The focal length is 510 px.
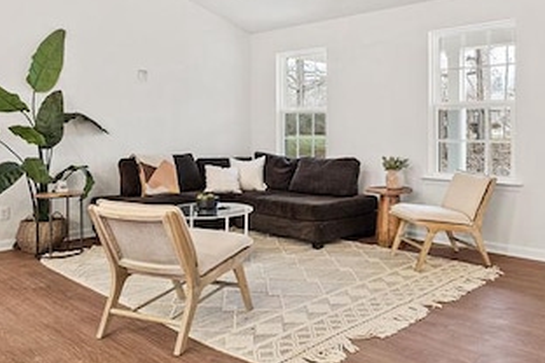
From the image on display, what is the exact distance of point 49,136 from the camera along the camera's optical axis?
17.2ft

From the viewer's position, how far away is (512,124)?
14.8 ft

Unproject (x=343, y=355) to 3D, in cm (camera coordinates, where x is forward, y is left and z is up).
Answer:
(275, -39, -90)

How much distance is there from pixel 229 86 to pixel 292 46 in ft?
3.60

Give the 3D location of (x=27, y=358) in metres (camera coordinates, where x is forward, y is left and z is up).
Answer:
(2.97, 1.24, -0.90)

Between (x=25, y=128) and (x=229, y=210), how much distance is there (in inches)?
80.6

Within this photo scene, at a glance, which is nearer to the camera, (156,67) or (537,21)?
(537,21)

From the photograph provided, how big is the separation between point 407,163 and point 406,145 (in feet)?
0.63

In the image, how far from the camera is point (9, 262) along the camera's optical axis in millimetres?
5072

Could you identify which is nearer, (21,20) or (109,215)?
(109,215)

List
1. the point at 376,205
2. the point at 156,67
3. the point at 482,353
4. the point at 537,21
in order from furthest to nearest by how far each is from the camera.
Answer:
1. the point at 156,67
2. the point at 376,205
3. the point at 537,21
4. the point at 482,353

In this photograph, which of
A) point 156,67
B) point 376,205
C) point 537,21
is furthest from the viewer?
point 156,67

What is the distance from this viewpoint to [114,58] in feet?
20.0

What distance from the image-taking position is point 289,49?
6667 mm

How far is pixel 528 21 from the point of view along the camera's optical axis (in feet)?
13.9

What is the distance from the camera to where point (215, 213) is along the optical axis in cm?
464

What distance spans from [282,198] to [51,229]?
7.29 ft

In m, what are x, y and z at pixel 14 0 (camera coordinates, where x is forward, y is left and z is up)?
(5.40, 2.59, 1.87)

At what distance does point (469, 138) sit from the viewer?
4.93 metres

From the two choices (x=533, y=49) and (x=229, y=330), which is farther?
(x=533, y=49)

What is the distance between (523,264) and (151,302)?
3.03 m

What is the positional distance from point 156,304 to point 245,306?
615 millimetres

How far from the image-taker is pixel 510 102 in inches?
177
